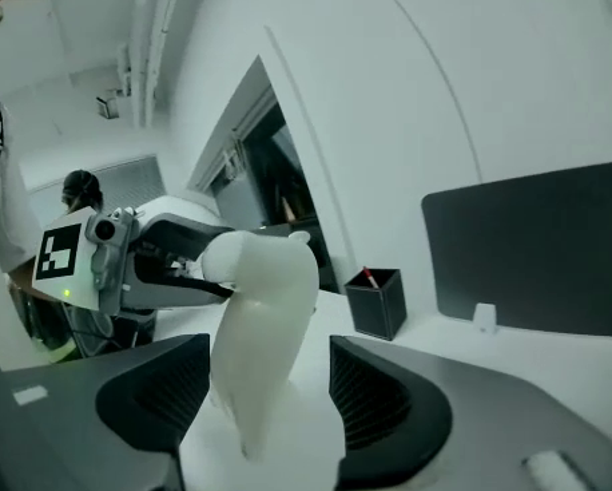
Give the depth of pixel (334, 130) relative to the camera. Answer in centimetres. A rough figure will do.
62 cm
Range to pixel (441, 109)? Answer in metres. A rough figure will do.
0.40 m
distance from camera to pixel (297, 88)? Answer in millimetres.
632 mm
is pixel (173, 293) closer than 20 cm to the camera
yes
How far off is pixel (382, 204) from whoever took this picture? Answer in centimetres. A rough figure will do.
62 cm
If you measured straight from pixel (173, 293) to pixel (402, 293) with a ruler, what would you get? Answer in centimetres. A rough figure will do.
41 cm
